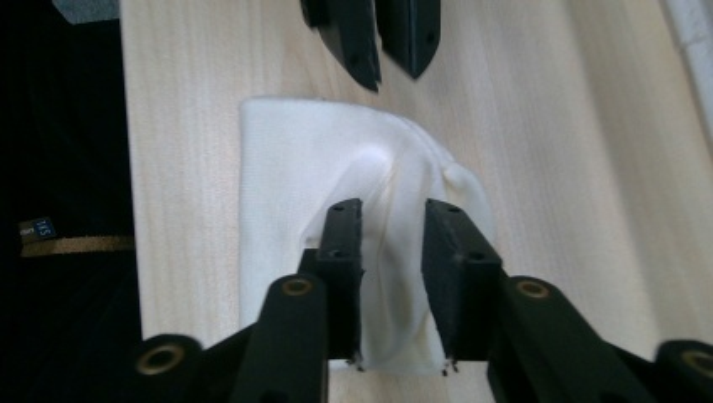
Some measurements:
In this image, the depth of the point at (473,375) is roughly 12.7 cm.
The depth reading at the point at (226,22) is 15.4 cm.
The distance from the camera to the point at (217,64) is 15.1 cm.
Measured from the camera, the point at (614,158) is 14.1 cm away.
